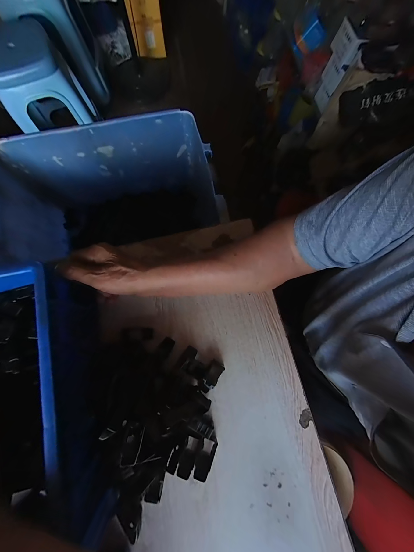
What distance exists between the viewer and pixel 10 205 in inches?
19.69

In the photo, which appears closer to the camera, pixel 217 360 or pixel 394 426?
pixel 394 426

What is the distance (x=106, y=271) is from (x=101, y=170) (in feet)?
1.553

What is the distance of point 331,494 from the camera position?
0.290m

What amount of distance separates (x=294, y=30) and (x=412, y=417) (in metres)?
1.222

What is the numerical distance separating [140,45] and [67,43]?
46.8cm

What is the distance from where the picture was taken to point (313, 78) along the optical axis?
0.769 metres

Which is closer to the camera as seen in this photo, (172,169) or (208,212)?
(172,169)

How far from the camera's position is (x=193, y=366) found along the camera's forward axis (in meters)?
0.315

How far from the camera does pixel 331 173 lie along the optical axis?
72.3 centimetres

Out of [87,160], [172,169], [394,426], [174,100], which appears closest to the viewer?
[394,426]

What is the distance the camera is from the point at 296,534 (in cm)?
28.2

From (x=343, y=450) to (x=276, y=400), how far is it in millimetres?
715

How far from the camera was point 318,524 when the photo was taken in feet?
0.924

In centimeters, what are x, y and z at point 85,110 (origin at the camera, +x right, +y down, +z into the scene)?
(-58.5, -79.6, 97.0)

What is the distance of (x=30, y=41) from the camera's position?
80.7cm

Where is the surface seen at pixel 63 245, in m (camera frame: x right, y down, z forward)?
(-0.467, -0.099, 0.658)

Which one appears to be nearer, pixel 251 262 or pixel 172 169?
pixel 251 262

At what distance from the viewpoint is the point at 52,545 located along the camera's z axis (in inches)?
6.51

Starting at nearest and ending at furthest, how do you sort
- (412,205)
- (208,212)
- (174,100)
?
(412,205), (208,212), (174,100)

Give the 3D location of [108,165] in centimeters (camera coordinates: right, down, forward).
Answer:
(-28.1, -31.5, 57.4)

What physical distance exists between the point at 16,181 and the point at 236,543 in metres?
0.849

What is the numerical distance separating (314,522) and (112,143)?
2.697ft
